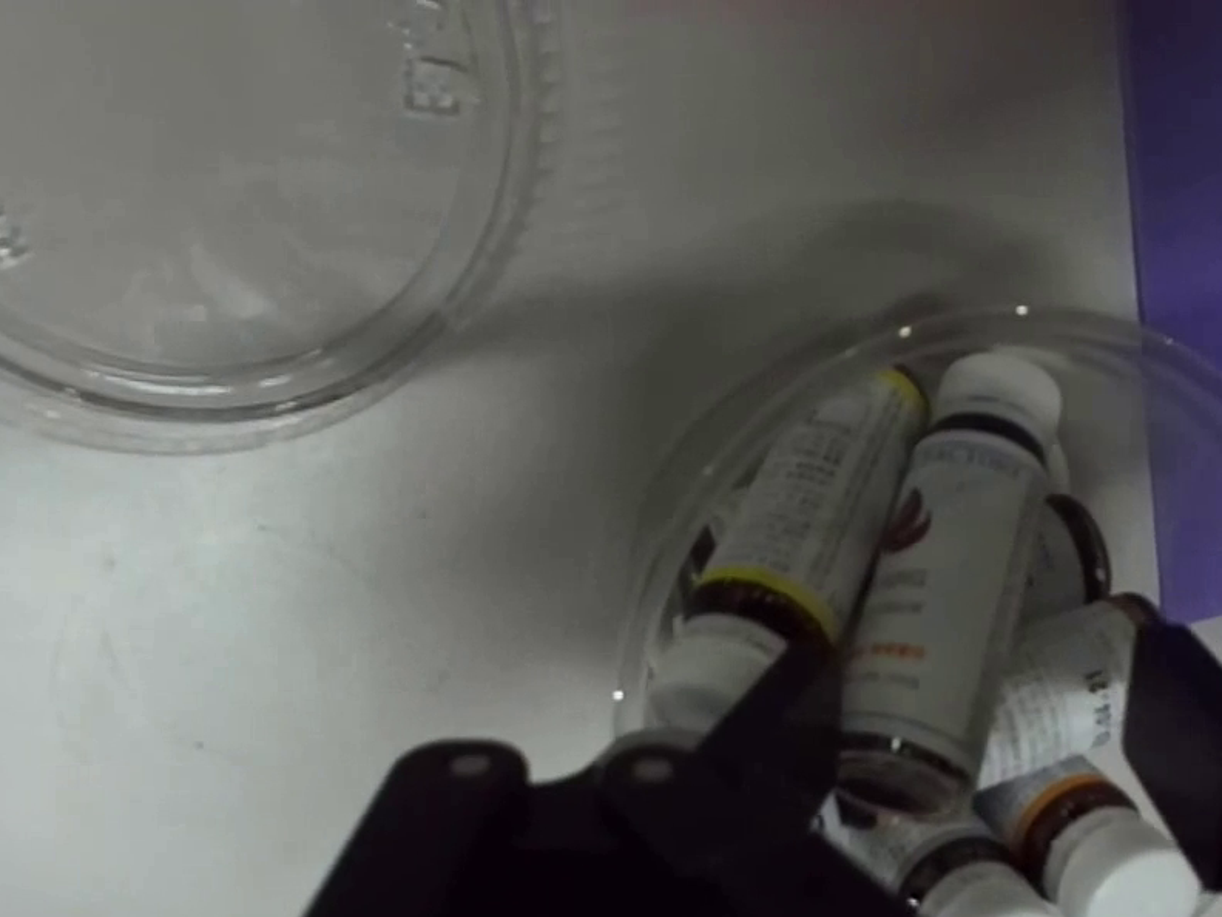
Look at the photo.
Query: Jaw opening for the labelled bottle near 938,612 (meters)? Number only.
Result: 0.024
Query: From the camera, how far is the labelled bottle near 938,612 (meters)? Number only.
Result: 0.174
